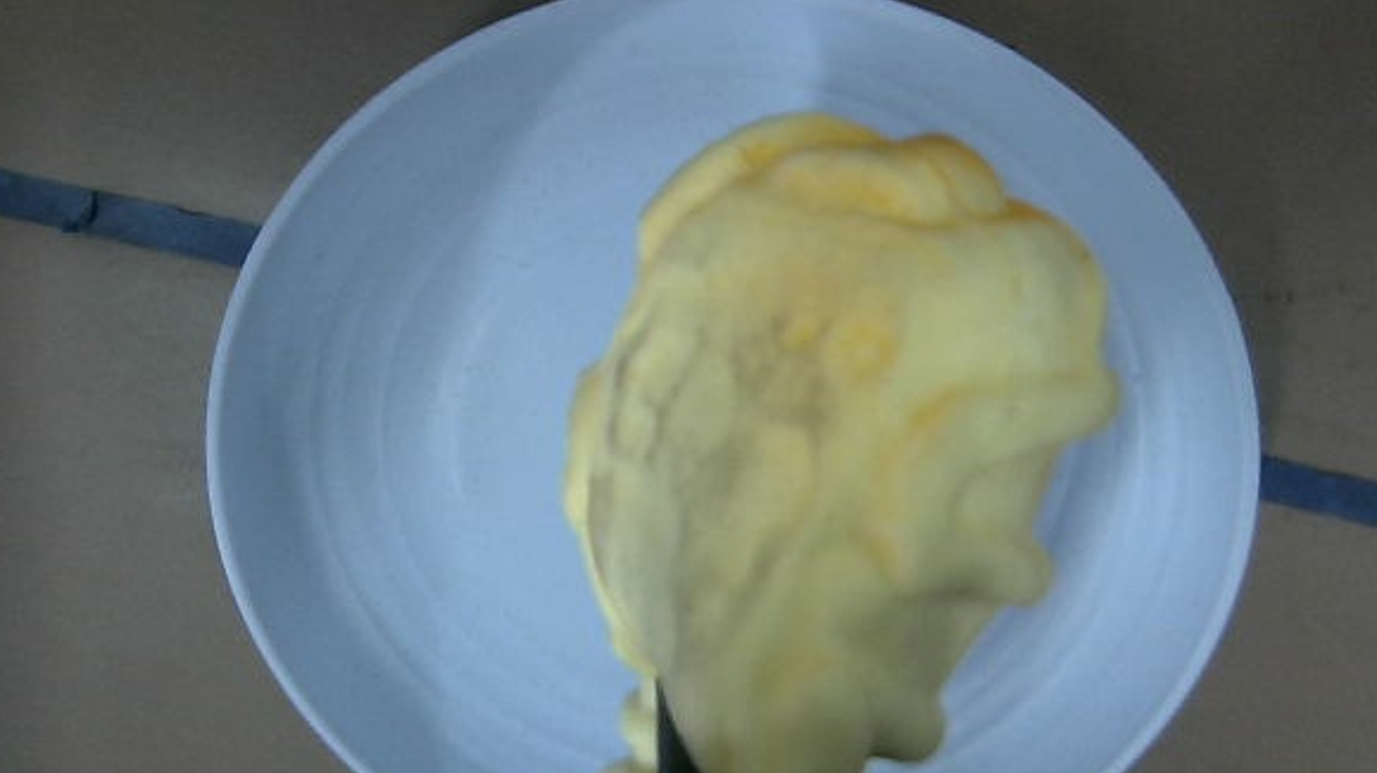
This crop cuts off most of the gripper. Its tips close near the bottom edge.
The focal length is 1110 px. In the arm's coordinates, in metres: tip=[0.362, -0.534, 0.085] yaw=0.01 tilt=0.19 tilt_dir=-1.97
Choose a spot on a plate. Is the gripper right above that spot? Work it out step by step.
Plate: at (431, 286)
Going straight down, the gripper lands at: (740, 490)
Error right in the image ~ -0.064 m
Error up in the image ~ 0.048 m
Image right, in the arm's axes = (cos(yaw), sin(yaw)) = (cos(0.01), sin(0.01)) = (1.000, 0.010)
Image up, in the arm's axes = (-sin(yaw), cos(yaw)) = (-0.010, 1.000)
Move = error right * image right + error up * image up = -0.064 * (1.000, 0.010) + 0.048 * (-0.010, 1.000) = (-0.064, 0.047) m
Goal = tip + move = (0.362, -0.534) + (-0.064, 0.047) = (0.298, -0.487) m
Distance to move = sqrt((-0.064)**2 + 0.047**2) = 0.079 m
Lined up (within 0.02 m)? 0.079 >= 0.02, so no
